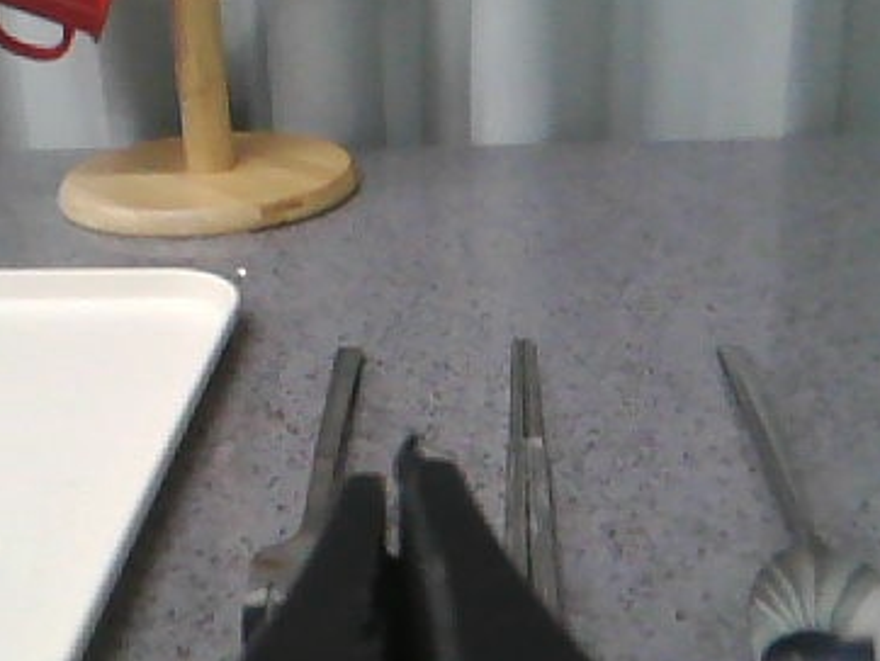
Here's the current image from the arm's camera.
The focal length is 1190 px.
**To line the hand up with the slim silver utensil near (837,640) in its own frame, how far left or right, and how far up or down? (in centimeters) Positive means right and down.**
+9.4, +10.1

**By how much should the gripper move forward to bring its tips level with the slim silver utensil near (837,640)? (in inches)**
4.4

